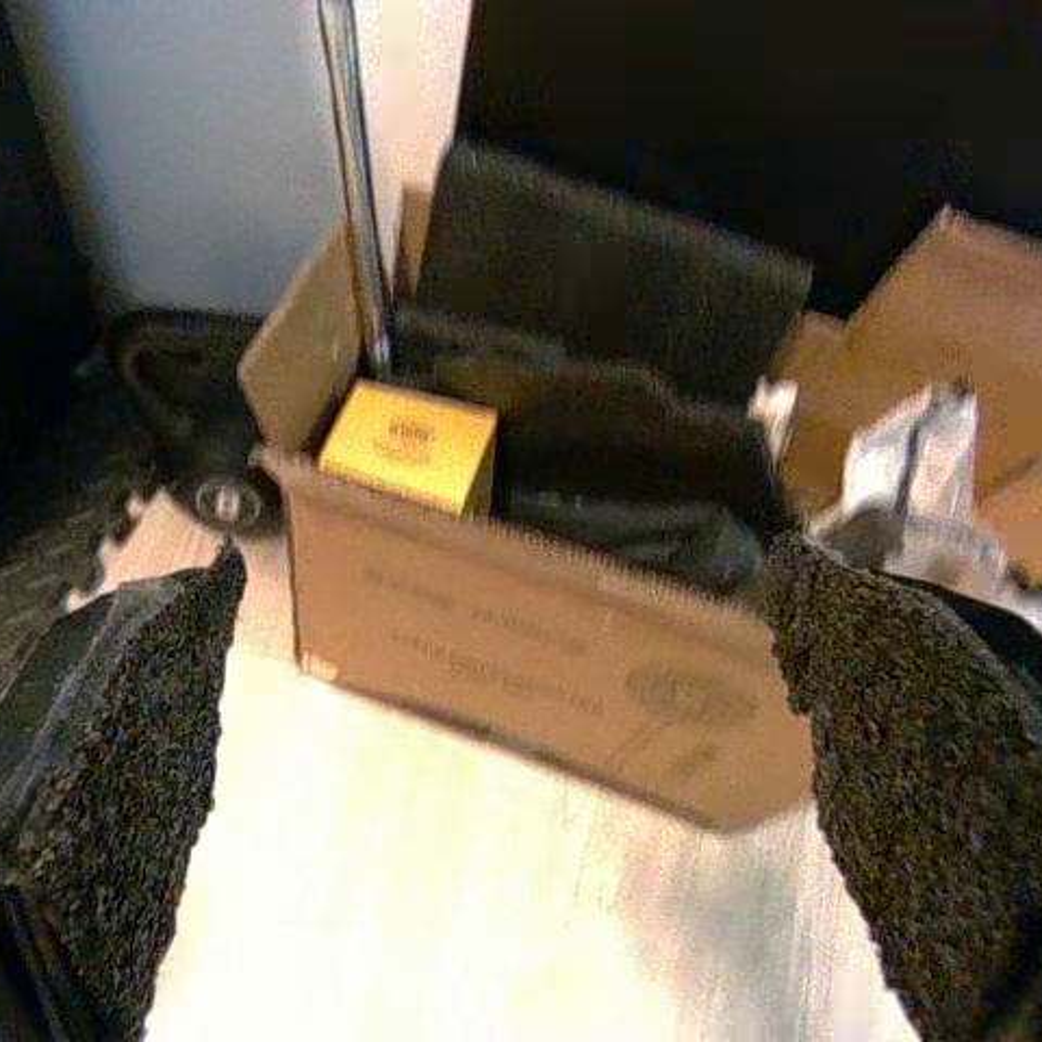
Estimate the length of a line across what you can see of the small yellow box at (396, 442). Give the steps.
True size ≈ 11.3 cm
Endpoints: (333, 426), (491, 466)
Size in the image = √((491 − 333)² + (466 − 426)²) = 163 px
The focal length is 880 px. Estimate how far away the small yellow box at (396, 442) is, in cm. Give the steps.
Depth = focal length × true size ÷ size in the image = 880 × 11.3 ÷ 163 = 61.0 cm
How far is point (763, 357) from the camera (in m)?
0.585
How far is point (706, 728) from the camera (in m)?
0.629
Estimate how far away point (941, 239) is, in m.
0.497
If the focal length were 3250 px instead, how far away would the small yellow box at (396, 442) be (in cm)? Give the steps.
Depth = focal length × true size ÷ size in the image = 3250 × 11.3 ÷ 163 = 225.3 cm
